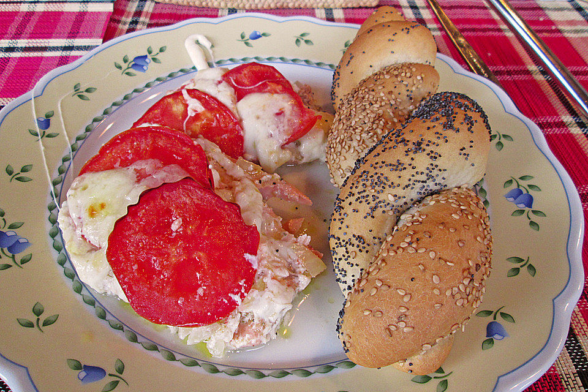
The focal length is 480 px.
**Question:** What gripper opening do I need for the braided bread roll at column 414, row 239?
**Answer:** 6.6 cm

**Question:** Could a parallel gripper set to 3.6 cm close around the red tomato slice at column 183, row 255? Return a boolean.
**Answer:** false

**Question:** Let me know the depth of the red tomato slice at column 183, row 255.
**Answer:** 19.9 cm

